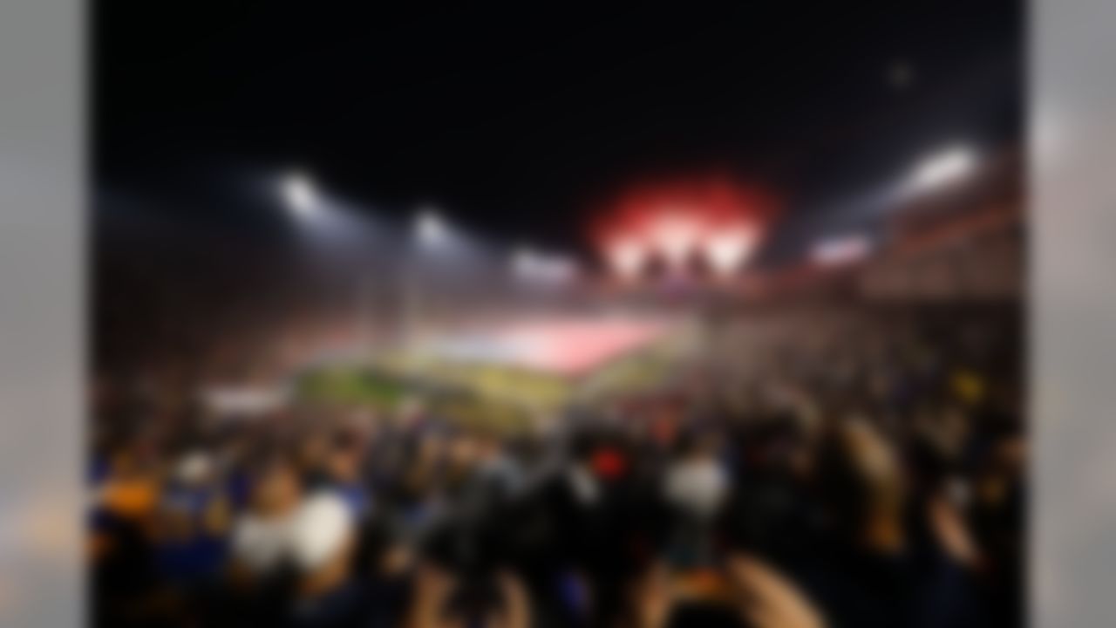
Could a parallel gripper set to 0.4 metres close around the white cap at <319, 529>? -> yep
